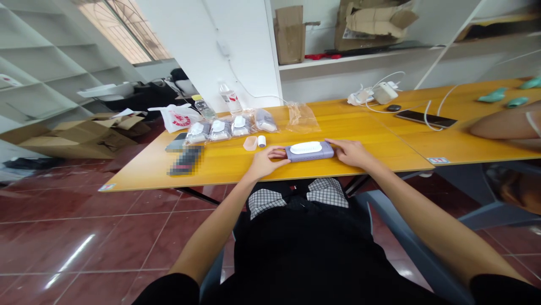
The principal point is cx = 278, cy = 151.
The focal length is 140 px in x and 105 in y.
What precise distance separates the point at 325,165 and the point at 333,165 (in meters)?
0.025

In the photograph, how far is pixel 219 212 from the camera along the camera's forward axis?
305 mm

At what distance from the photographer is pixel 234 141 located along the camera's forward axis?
1.810 ft

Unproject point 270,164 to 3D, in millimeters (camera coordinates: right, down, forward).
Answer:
(-22, 48, 366)

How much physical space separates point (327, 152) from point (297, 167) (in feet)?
0.358

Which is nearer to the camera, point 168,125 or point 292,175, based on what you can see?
point 292,175

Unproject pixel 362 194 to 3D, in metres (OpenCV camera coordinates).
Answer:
(0.304, 0.207, 0.487)

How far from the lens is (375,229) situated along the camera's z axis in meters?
0.463

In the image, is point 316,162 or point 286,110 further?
point 286,110

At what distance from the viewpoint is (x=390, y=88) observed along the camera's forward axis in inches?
23.58

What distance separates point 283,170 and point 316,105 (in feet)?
1.774

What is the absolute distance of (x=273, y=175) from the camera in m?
0.425

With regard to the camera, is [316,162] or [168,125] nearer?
[316,162]

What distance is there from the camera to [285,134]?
1.776 feet

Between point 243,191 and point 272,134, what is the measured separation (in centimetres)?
31.0

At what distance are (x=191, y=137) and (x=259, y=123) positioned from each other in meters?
0.283

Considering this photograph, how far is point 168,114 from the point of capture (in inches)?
25.86

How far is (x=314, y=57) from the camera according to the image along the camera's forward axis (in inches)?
24.59

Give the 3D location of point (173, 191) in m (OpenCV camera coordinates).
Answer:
(-1.041, 0.538, 1.351)

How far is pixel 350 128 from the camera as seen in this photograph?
530 millimetres

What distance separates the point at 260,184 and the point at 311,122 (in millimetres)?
395
